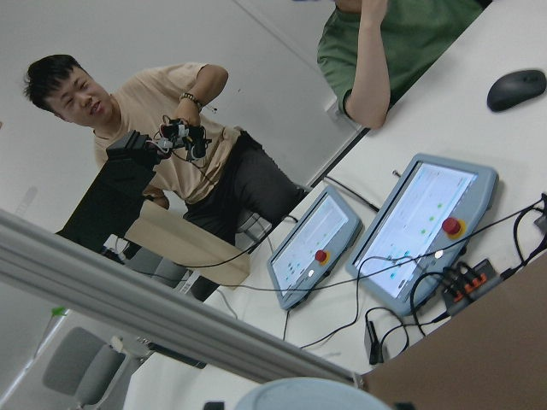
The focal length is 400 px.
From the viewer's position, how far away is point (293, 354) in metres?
0.512

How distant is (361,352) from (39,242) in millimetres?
593

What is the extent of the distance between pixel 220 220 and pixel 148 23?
1129 millimetres

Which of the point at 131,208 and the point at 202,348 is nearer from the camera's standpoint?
the point at 202,348

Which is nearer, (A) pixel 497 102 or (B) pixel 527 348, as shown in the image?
(B) pixel 527 348

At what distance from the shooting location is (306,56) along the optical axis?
2184 millimetres

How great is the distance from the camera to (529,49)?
78.5cm

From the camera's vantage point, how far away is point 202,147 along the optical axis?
109.0cm

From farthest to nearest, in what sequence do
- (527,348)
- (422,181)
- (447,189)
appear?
(422,181), (447,189), (527,348)

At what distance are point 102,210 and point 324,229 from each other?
0.616 m

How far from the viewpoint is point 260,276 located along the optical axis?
1.213 m

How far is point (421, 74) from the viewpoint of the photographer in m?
1.077

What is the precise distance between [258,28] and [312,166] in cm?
90.0

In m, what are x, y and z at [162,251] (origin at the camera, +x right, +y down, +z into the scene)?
(-0.341, 0.146, 1.205)

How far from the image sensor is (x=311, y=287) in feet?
3.059

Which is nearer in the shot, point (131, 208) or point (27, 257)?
point (27, 257)

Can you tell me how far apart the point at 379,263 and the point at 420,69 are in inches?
23.12

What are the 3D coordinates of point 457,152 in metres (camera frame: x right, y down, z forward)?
(0.373, -0.105, 0.805)

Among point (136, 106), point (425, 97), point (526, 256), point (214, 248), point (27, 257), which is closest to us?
point (27, 257)

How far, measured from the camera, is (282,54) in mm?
2161

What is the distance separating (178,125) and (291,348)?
740mm

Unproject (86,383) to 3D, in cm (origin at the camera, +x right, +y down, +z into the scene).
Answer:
(-128.8, 123.2, 270.4)

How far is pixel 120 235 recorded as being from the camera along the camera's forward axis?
1.160 meters
